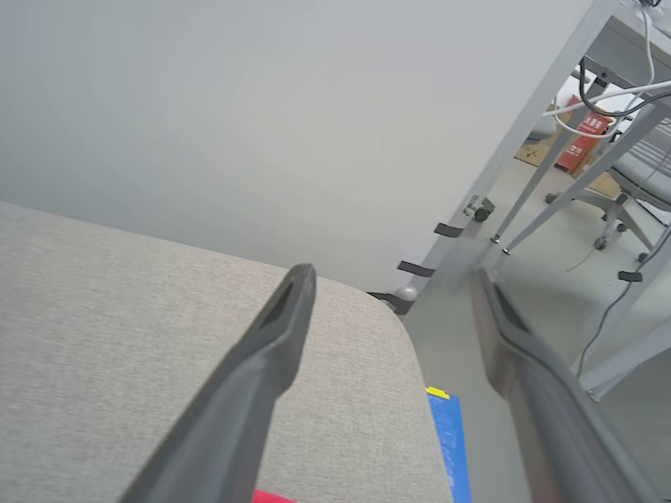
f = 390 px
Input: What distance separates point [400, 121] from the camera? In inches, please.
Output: 19.7
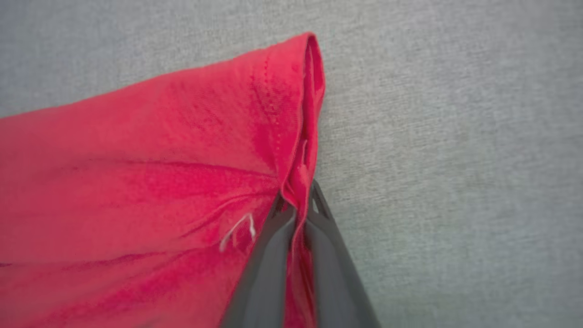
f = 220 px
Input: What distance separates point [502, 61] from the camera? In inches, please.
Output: 4.1
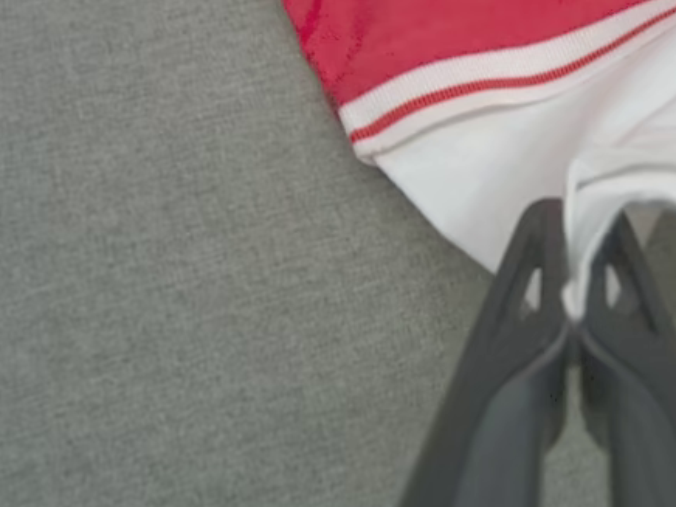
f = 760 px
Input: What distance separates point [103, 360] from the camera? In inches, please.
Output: 7.6
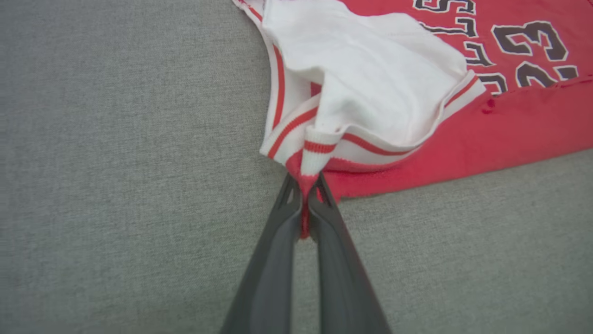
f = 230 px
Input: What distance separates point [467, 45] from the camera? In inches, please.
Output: 7.2
